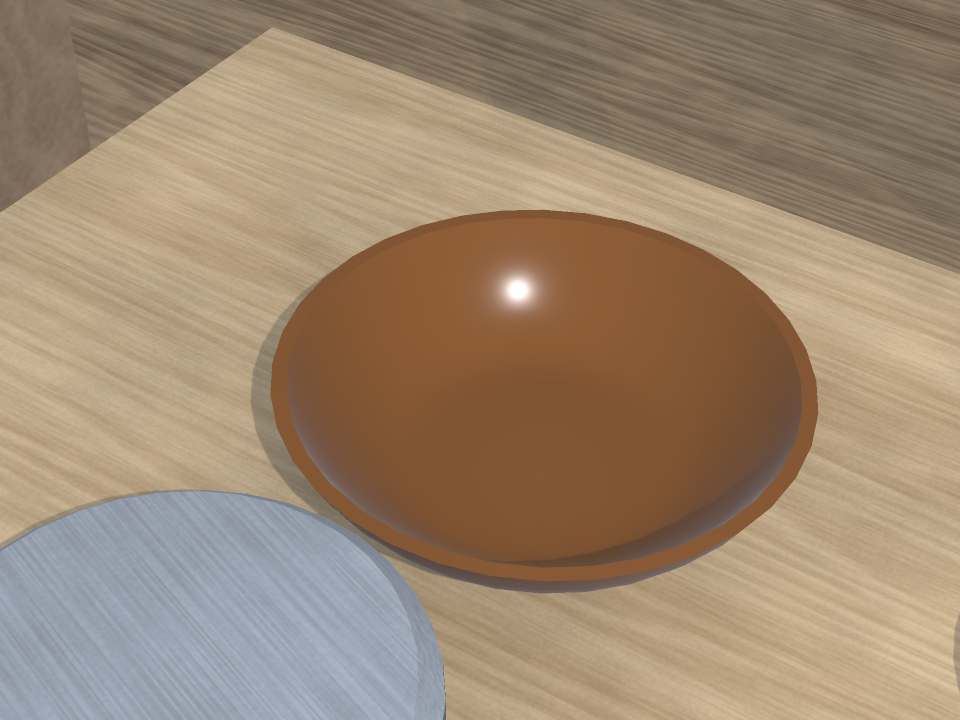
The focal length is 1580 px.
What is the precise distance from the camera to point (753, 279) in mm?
365

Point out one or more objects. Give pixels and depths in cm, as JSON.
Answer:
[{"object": "bowl", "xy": [544, 399], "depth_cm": 32.8}]

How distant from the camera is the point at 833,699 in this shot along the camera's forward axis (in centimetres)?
27.8

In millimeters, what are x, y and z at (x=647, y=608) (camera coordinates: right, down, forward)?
(31, 46, 292)

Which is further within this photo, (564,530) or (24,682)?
(564,530)

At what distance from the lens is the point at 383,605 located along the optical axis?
247 millimetres

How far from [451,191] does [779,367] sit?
113 millimetres

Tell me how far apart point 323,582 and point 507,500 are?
64 mm

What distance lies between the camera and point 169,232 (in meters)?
0.375

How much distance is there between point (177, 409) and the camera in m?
0.330

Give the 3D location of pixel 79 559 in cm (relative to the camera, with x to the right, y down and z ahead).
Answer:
(-6.4, 3.2, 25.3)

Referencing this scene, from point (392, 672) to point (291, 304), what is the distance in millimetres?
136

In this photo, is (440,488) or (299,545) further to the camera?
(440,488)

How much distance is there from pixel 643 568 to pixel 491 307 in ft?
0.297

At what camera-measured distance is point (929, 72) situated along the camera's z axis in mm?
1691

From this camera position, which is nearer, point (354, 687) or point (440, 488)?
point (354, 687)

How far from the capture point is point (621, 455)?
1.037 ft

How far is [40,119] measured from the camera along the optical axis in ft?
1.709
